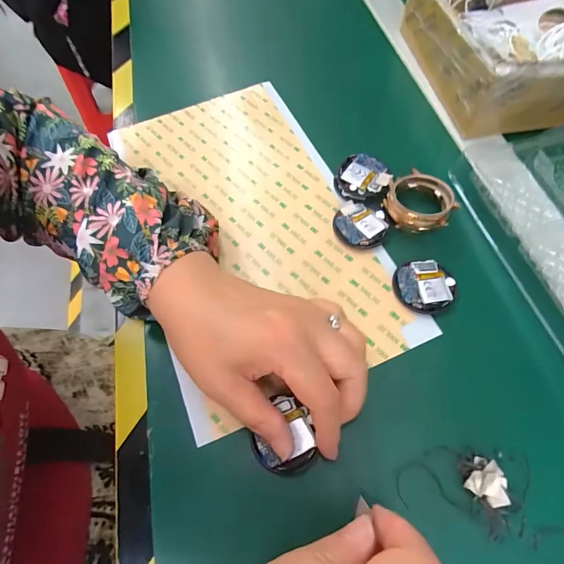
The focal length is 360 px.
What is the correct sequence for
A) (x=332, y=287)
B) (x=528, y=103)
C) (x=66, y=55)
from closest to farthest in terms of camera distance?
(x=332, y=287) < (x=528, y=103) < (x=66, y=55)

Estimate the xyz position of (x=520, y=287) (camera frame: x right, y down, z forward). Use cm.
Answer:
(16.6, 0.4, 25.5)

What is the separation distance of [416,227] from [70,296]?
117.9 cm

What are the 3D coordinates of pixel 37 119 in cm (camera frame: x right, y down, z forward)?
(-17.1, -11.4, 25.5)

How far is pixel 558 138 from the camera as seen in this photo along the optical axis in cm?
30.3

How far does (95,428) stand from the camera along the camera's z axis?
0.333 meters

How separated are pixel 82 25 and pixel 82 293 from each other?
0.758m

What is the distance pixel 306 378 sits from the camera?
0.186 meters

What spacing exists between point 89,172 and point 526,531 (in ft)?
1.091

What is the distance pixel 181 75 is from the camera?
68.0 cm

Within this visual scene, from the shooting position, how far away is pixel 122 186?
0.800ft

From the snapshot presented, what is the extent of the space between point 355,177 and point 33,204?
0.770 feet

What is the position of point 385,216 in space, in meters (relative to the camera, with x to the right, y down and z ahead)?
(0.080, -0.051, 0.284)

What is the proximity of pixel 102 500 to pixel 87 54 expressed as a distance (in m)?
1.215

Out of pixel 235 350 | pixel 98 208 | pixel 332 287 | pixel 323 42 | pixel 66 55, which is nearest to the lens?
pixel 235 350

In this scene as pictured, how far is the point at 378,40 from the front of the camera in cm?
53.6

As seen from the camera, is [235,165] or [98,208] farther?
[235,165]

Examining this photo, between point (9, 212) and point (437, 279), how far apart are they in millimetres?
303

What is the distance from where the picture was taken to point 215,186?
0.317m

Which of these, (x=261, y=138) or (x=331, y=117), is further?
(x=331, y=117)

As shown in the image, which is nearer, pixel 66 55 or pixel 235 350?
pixel 235 350

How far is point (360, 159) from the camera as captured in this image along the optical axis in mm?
302

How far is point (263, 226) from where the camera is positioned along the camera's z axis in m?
0.294
